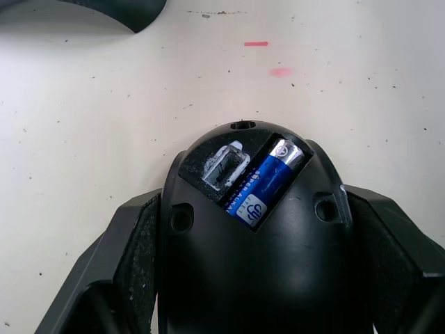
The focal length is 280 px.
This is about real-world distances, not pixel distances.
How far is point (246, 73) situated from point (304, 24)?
0.038 metres

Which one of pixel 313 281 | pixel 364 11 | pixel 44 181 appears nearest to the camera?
pixel 313 281

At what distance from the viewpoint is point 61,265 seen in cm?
9.5

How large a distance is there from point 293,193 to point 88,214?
0.074 m

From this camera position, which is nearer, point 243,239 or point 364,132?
point 243,239

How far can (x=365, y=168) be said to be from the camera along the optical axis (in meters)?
0.104

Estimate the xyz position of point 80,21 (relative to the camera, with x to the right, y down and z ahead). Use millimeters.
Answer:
(-71, -73, 134)

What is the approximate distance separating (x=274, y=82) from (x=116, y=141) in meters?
0.070

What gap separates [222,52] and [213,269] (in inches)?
3.72

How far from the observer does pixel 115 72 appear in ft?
0.403

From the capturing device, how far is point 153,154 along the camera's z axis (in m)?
0.109

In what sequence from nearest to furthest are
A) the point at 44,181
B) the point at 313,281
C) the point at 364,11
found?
the point at 313,281 → the point at 44,181 → the point at 364,11

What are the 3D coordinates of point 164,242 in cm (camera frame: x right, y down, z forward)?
(-1.7, 2.1, 7.8)

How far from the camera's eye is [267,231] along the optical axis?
0.076m

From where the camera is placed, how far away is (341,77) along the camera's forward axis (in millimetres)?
117

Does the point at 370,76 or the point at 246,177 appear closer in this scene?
the point at 246,177

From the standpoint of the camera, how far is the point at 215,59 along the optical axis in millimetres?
123

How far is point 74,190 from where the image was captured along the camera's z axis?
0.105 m

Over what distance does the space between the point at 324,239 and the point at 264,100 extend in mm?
63

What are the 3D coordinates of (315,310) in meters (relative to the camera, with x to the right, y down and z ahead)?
(0.023, 0.036, 0.069)

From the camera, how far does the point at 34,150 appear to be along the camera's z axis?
11.1cm

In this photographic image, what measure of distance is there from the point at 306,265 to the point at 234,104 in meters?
0.070
